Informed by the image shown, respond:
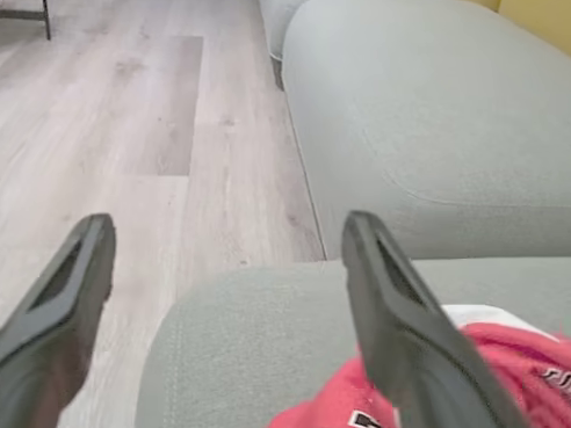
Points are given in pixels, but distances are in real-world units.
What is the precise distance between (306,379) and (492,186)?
419mm

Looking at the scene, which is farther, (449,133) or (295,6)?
(295,6)

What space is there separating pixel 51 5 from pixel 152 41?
75.0 cm

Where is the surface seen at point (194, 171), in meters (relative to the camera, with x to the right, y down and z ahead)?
(-0.224, -0.103, 1.414)

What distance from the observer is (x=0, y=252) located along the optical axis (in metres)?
1.105

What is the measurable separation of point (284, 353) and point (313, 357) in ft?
0.077

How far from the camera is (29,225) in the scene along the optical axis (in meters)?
1.183

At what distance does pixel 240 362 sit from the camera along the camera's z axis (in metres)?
0.481

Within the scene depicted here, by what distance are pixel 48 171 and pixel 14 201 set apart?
13.9 centimetres

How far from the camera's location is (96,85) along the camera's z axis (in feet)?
6.006

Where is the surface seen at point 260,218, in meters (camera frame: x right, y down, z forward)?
(-0.055, 0.011, 1.262)

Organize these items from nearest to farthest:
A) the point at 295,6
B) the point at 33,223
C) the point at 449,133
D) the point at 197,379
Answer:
1. the point at 197,379
2. the point at 449,133
3. the point at 33,223
4. the point at 295,6

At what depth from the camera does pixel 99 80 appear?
6.127ft

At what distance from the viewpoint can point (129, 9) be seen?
2.595 metres

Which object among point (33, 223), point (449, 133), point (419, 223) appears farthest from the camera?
point (33, 223)

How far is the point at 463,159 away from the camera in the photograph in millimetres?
807

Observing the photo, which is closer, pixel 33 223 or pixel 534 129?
pixel 534 129

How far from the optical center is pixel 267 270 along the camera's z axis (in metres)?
0.595

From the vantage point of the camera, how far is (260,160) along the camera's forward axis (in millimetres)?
1478

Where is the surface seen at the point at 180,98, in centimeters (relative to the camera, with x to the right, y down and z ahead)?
(-32.8, -36.0, 177.1)

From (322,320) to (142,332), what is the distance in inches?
20.94

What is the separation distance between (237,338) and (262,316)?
34 millimetres

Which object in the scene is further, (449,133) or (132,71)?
(132,71)
